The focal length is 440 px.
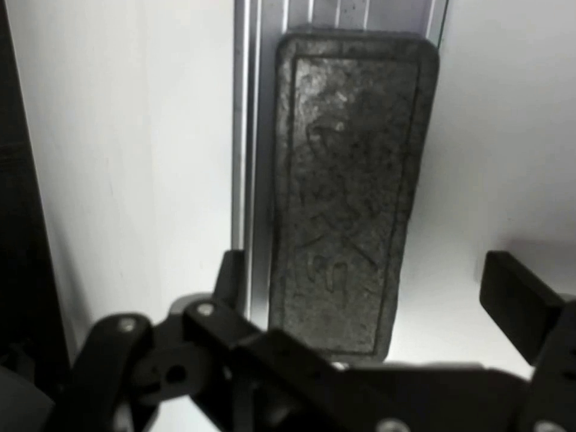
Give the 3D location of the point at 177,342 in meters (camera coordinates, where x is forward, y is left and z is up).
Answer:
(0.111, 0.028, -0.032)

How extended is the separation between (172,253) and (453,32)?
0.327m

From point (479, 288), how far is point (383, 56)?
102mm

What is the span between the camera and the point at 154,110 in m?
0.385

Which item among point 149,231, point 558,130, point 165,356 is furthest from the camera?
point 149,231

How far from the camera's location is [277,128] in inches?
5.57

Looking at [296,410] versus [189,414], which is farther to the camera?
[189,414]

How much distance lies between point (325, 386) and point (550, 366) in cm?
4.6

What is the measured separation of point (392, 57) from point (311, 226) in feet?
0.198

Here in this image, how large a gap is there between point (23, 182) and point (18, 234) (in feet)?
0.444

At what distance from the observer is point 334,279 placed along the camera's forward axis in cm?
16.4

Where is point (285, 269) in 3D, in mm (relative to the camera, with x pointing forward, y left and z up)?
(164, 1, -20)

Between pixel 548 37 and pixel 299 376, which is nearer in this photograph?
pixel 299 376

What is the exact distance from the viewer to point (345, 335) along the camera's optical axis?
0.572 ft

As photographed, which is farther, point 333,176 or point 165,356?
point 333,176

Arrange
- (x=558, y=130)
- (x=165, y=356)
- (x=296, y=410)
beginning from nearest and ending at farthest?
(x=296, y=410)
(x=165, y=356)
(x=558, y=130)

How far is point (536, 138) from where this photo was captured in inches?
5.91

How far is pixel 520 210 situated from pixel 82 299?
0.887 meters

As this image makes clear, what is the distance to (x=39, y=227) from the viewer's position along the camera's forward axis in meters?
1.113

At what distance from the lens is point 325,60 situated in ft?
0.432

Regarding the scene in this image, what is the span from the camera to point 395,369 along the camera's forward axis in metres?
0.096

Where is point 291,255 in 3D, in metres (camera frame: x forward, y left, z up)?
(0.161, -0.001, -0.014)

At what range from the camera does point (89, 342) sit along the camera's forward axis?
0.100 metres
